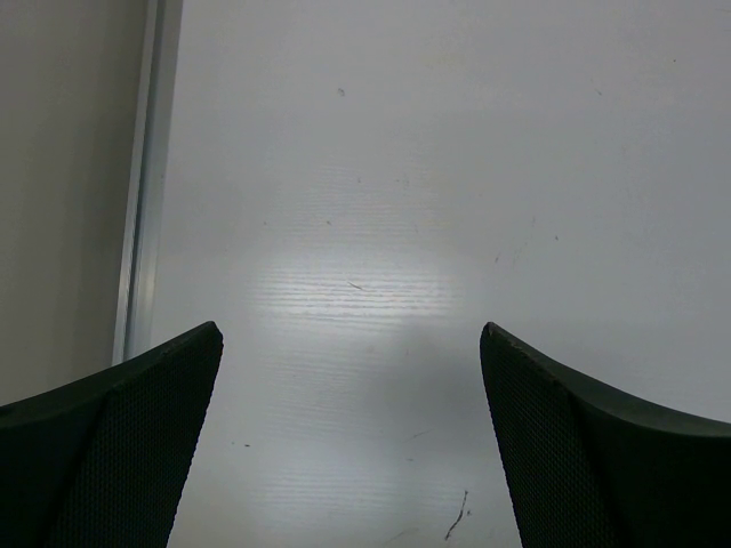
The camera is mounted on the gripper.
Going by depth from the camera, is the spot at pixel [449, 331] the nearer one relative to the spot at pixel [137, 499]? Write 1 for yes and 0 for no. Answer: 0
Is the spot at pixel [91, 402] nearer to the camera than the spot at pixel [318, 492], or the other way round? Answer: The spot at pixel [91, 402]
Depth-wise, which is further back, the spot at pixel [162, 385] or the spot at pixel [713, 29]? Answer: The spot at pixel [713, 29]
camera to the spot at pixel [541, 363] distance pls
I need it in m. Answer: Around 0.105m
How much distance lies between the spot at pixel [91, 402] and the spot at pixel [137, 499], point to point (m)? Answer: Around 0.028m
How much distance lies between the spot at pixel [162, 385] and the spot at pixel [541, 363], point to point (m)? Answer: Around 0.090m
